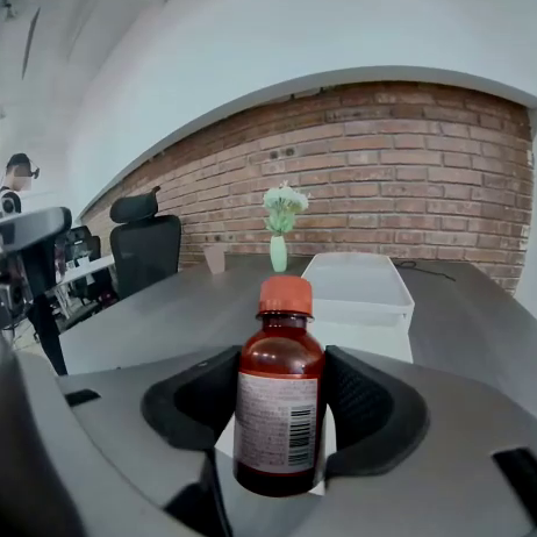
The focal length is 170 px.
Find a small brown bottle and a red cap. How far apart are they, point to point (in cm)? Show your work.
Small brown bottle: pixel (281, 363), depth ≈ 7.2 cm
Red cap: pixel (284, 292), depth ≈ 8.9 cm
Offset in the image plane ≈ 3.0 cm
Depth offset = 8.9 − 7.2 = 1.7 cm
Distance = √(offset in the image plane² + depth offset²) = √(3.0² + 1.7²) = 3.4 cm
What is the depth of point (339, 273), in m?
0.386
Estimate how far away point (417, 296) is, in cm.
39.1
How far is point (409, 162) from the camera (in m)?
0.515
